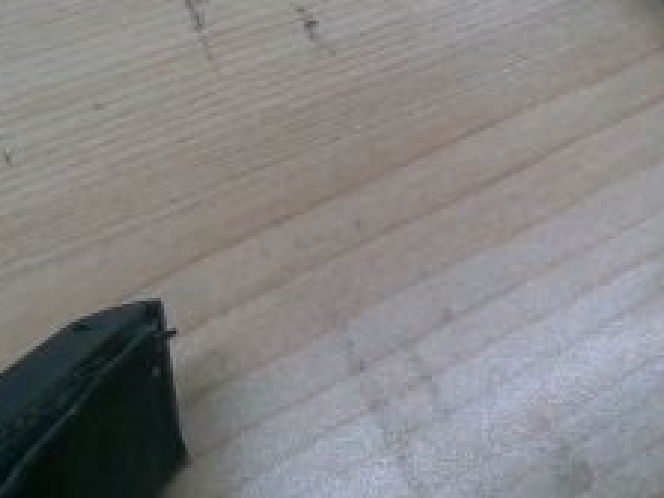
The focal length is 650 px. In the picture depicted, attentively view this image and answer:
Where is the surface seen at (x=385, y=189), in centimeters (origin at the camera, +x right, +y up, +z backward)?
(1.0, 1.1, -11.8)

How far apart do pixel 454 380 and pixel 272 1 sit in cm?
9.3

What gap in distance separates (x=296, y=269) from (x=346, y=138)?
2.9 cm

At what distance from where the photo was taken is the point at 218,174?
0.406 ft

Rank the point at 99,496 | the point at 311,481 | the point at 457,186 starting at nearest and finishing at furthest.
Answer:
the point at 99,496, the point at 311,481, the point at 457,186

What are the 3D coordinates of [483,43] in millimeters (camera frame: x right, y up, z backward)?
(32, 43, -133)

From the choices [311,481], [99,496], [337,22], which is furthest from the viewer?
[337,22]

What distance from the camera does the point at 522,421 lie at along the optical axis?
0.309 ft

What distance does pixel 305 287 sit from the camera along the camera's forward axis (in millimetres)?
110

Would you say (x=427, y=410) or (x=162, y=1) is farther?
(x=162, y=1)

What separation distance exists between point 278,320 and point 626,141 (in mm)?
73

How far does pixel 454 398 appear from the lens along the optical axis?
0.097 meters

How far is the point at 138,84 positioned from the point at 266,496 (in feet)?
0.283

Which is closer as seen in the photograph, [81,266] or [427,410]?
[427,410]

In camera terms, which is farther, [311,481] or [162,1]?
[162,1]

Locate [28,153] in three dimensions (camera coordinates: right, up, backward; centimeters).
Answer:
(-5.7, 1.8, -13.1)

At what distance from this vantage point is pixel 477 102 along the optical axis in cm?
12.5

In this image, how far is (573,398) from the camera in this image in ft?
0.311

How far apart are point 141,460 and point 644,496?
69 millimetres

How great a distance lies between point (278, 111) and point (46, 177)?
0.044 m

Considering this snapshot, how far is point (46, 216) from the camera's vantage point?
0.123 metres

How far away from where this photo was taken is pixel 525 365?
0.098m

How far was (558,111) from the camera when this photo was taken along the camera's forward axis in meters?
0.122
